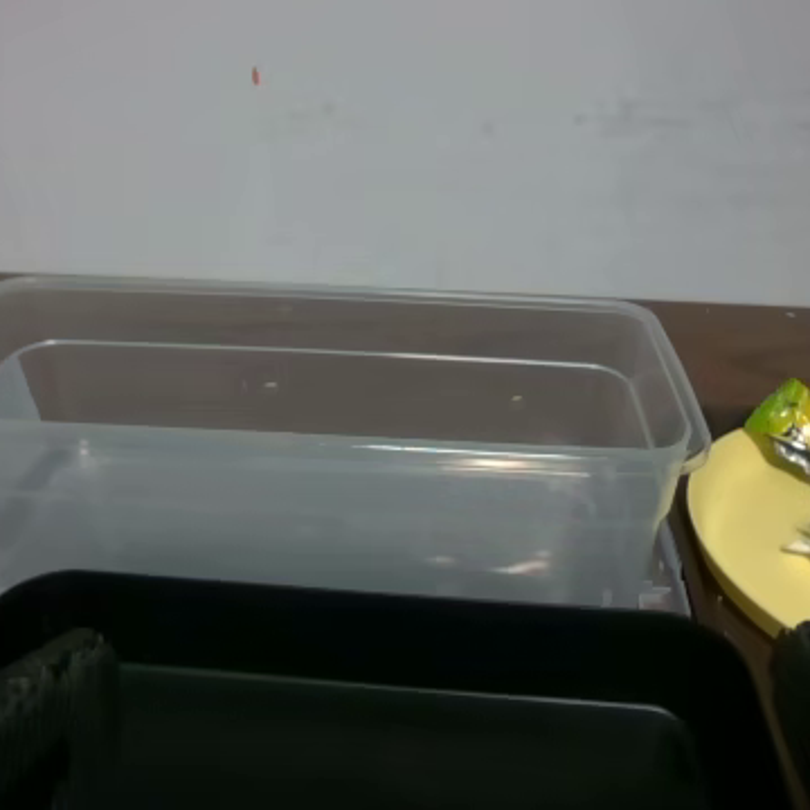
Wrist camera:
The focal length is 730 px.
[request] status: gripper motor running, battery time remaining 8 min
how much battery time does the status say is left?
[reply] 8 min
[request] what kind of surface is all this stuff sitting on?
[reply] a dark brown tabletop
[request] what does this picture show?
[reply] it shows a clear plastic bin behind a black tray, with a yellow plate holding a green wrapper partly visible on the right.
[request] Should the gripper go up or down in the onboard camera view so it's aimed squarely at the black tray at (392, 698)?
[reply] down
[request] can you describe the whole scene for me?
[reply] a clear plastic container sits on a dark brown surface against a plain pale wall, with a black tray in front of it. off to the right there's part of a yellow plate with a shiny green wrapper on it. the clear container and the black tray both look empty.
[request] What depth does the camera see the black tray at (392, 698) at? (in centimetres) Just the number.
[reply] 27.5
